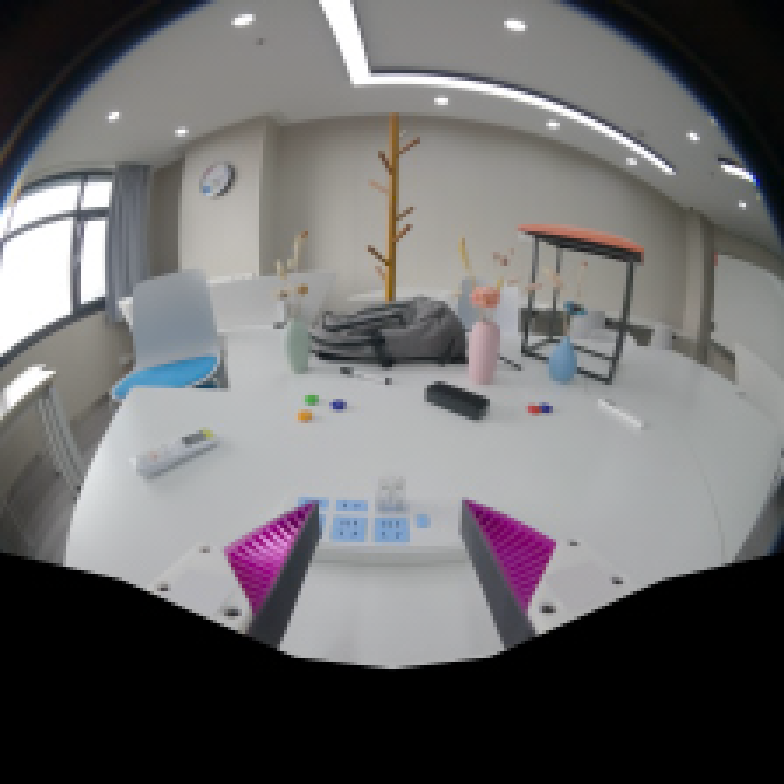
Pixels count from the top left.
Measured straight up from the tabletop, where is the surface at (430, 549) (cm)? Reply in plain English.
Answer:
It's 2.6 cm up.
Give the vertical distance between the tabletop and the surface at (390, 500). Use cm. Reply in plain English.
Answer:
It's 4.9 cm up.
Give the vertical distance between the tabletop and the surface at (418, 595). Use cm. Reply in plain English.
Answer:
It's 0.0 cm up.
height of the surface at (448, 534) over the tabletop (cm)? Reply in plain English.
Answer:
It's 2.9 cm up.
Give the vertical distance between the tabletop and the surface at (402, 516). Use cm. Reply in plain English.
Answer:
It's 3.0 cm up.
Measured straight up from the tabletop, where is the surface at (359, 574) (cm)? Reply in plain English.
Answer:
It's 0.0 cm up.
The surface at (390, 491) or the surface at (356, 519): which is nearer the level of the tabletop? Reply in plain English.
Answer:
It's the surface at (356, 519).
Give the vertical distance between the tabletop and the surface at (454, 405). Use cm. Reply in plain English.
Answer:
Its height is 1.6 cm.
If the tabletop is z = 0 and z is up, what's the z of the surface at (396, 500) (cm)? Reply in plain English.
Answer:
Its height is 4.9 cm.
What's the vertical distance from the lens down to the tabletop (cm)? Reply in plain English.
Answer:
It's 28.9 cm up.
